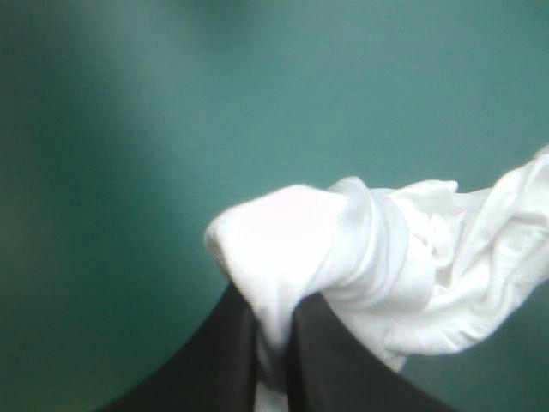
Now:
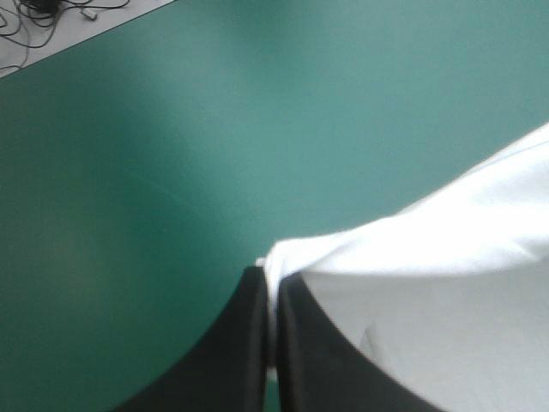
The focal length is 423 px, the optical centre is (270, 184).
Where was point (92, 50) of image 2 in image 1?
out of view
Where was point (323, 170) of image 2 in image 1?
[270, 116]
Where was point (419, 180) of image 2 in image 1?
[351, 130]
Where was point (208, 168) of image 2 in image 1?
[162, 106]
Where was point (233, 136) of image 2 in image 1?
[189, 79]
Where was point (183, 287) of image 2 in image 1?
[134, 210]
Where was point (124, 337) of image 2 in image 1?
[75, 251]
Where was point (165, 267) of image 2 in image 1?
[118, 191]
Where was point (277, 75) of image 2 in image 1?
[233, 28]
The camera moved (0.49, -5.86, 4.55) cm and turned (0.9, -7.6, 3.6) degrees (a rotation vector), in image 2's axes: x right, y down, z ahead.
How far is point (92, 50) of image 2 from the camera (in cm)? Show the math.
Match in image 1: out of view, so can't triangulate
Depth ≈ 55.1 cm
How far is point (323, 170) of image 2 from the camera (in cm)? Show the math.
Match in image 1: (270, 116)
Lens distortion: small
Without the rotation = (270, 116) rotated by (-0.9, 7.6, -3.6) degrees = (322, 121)
Disparity in y = 121 - 170 = -49 px
Pixels from centre = 121 - 184 = -63 px
Depth = (focal length · move down - pixels from centre · move ahead) / disparity = (423 · (-5.86) - (-63) · 4.55) / (-49) = (-2478.78 - (-286.65)) / (-49) = -2192.13 / (-49) = 44.7 cm
